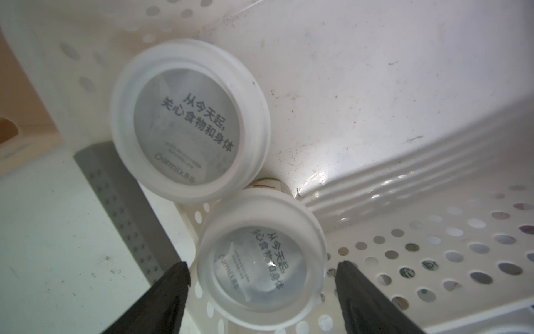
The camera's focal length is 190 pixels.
**Question:** What left-right and up-down translation of the end effector aligns it with the basket near x=376, y=86, leaving depth alone? Use a full sentence.
**Answer:** Along its own axes, the gripper should go toward the basket near x=376, y=86 by 9 centimetres to the right and 7 centimetres up.

**Question:** Distance the end effector must still advance to draw level with the basket near x=376, y=86? Use a full sentence.
**Answer:** Only counting the approach direction, the basket near x=376, y=86 is forward of the fingertip plane by 9 centimetres.

